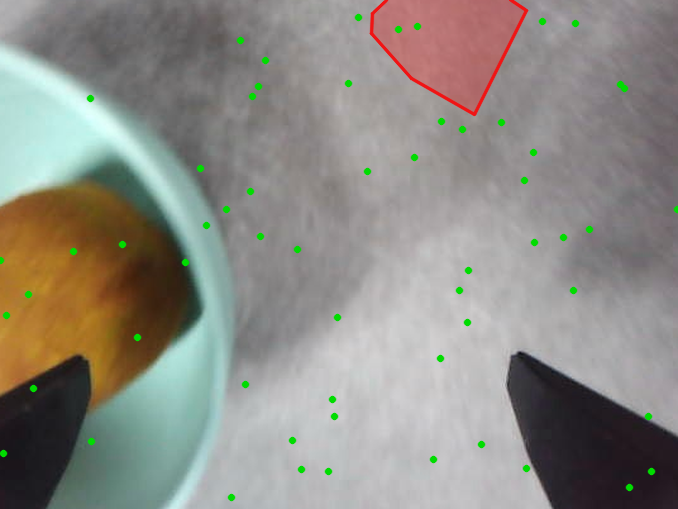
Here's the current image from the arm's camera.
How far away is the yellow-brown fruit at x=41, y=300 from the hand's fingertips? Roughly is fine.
roughly 6 centimeters

